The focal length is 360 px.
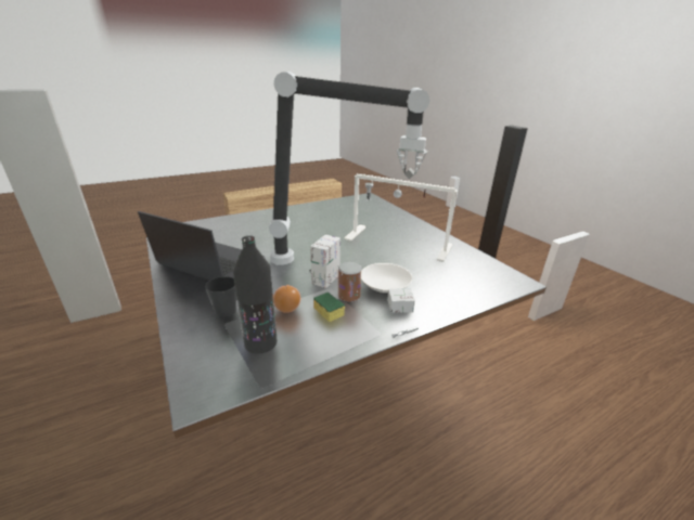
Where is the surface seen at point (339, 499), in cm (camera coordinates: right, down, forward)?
(-2.5, 84.0, 125.8)

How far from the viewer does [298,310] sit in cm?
110.2

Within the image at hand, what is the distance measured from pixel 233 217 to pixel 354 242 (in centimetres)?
63.7

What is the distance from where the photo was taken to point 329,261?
1.19m

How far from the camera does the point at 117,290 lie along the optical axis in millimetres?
2364

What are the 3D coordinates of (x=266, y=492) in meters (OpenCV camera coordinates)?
(-0.286, 0.825, 1.275)

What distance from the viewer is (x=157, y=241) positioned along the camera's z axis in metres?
1.26

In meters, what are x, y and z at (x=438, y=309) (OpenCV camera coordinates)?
(0.286, 0.154, 1.123)

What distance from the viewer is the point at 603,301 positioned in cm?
236.8

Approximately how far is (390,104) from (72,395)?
183.1 cm

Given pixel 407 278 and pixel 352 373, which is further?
pixel 352 373

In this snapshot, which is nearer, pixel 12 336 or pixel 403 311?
pixel 403 311

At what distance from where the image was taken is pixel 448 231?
1.41m

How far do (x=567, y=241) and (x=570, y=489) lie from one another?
1201 mm

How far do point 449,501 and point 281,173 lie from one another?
4.181 feet

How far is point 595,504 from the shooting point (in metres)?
1.26

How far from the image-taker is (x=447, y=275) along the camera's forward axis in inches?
51.36

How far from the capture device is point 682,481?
1338 millimetres

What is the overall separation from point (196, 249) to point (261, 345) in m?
0.45

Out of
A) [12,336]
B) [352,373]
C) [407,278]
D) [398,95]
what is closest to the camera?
[398,95]

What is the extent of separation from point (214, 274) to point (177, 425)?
555 millimetres

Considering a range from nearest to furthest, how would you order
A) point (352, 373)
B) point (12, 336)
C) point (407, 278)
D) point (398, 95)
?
point (398, 95) < point (407, 278) < point (352, 373) < point (12, 336)

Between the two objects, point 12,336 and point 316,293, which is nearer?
point 316,293
